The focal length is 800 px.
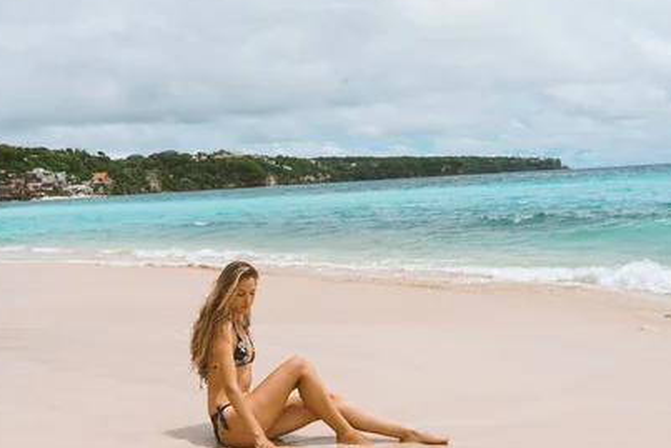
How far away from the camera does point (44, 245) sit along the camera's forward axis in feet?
94.4

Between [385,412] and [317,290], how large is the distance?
7.07 metres

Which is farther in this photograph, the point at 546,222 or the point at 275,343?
the point at 546,222

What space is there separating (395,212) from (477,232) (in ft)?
50.8

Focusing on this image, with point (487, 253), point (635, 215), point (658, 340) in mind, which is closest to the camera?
point (658, 340)

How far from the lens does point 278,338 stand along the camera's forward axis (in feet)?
28.6

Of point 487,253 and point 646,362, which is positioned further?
point 487,253

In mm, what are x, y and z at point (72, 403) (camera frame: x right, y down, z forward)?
(-1869, 1277, 5583)

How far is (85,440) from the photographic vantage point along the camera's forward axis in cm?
468

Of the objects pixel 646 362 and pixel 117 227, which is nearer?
pixel 646 362

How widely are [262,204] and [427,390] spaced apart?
195ft

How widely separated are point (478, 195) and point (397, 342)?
155 ft

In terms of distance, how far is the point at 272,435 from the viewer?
4.96m

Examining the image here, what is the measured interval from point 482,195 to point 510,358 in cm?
4779

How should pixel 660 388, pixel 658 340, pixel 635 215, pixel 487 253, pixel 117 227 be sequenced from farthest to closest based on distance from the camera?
1. pixel 117 227
2. pixel 635 215
3. pixel 487 253
4. pixel 658 340
5. pixel 660 388

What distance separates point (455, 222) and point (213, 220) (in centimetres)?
1676

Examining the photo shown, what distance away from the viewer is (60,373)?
21.7 ft

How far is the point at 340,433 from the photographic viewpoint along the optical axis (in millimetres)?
4878

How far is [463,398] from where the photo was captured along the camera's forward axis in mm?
6094

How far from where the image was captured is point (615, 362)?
7276 millimetres

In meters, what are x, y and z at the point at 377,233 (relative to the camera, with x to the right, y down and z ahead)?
(1.37, 0.34, 26.35)

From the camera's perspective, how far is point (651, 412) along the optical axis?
5536mm

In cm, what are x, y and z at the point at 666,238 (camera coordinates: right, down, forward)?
(782, 36, 1907)
